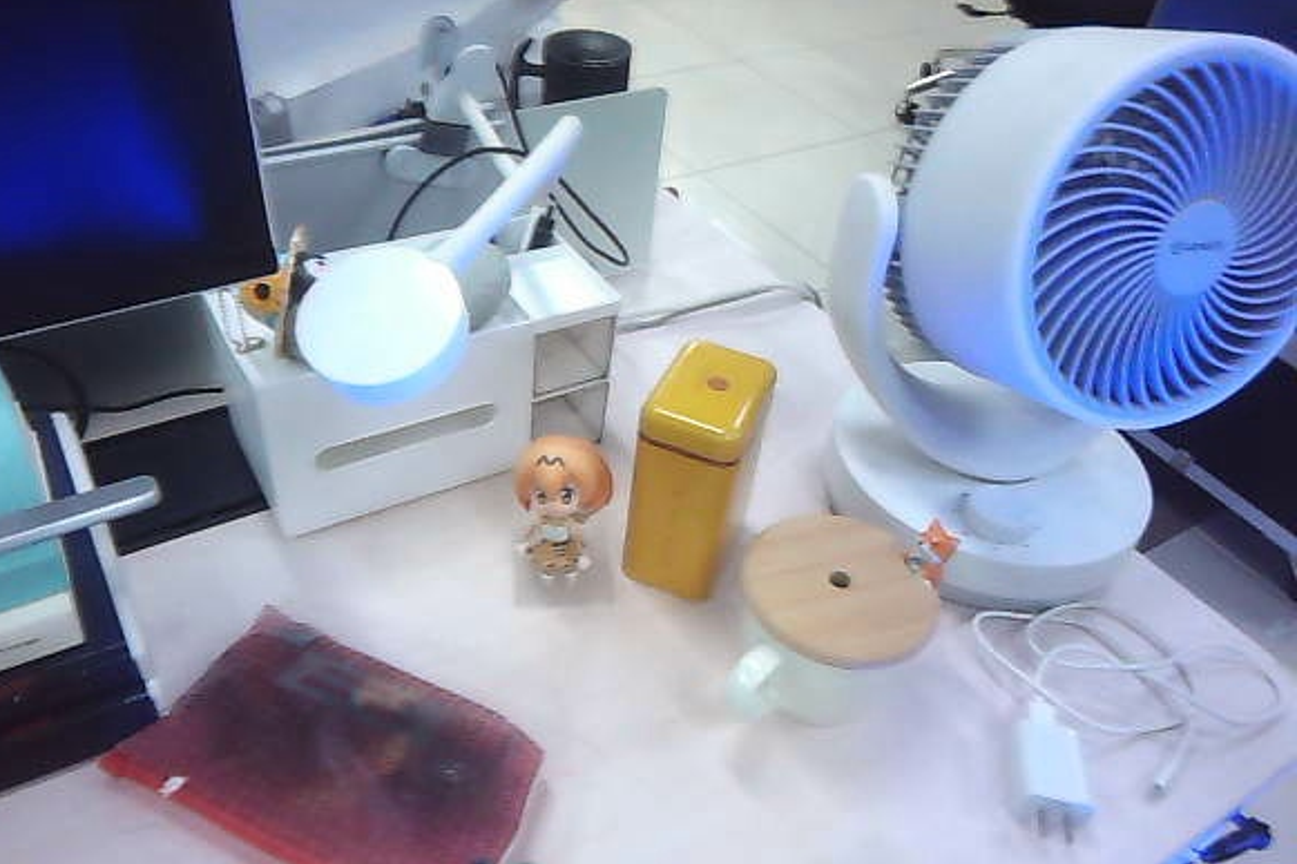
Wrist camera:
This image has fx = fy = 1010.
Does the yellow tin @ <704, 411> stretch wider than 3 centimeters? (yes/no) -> Yes.
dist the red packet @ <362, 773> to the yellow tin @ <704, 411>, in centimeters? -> Around 25.6 centimeters.
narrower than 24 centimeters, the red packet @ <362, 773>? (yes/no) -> Yes.
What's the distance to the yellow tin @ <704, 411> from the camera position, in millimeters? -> Around 553 millimeters.
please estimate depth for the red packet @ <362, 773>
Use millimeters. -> Around 492 millimeters.
